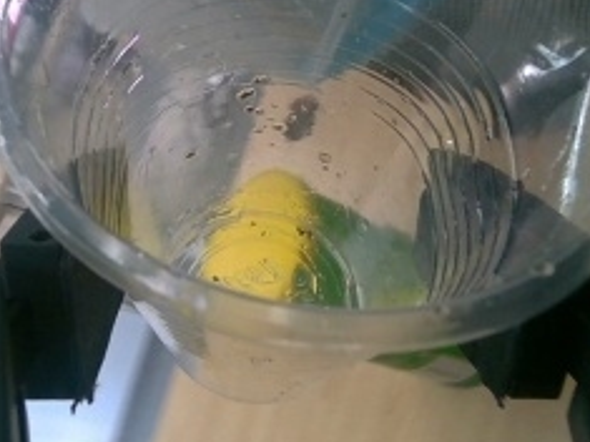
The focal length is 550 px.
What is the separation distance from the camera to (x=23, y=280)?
0.076m

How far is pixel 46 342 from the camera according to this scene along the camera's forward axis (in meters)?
0.079

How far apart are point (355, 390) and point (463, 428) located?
0.081 meters

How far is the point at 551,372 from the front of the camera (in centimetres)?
8.8

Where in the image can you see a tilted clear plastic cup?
[312,149]

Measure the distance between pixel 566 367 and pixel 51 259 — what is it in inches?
3.07

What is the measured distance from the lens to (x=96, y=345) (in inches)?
3.44

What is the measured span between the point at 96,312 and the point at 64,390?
13 mm

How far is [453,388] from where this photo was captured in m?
0.314

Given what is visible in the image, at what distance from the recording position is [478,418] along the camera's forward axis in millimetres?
298

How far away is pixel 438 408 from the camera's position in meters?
0.317

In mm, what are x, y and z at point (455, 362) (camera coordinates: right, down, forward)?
(82, 73, 294)

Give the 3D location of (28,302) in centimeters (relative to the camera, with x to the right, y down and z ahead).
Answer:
(-3.9, 1.2, 7.7)

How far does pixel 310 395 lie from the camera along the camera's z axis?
1.300 feet
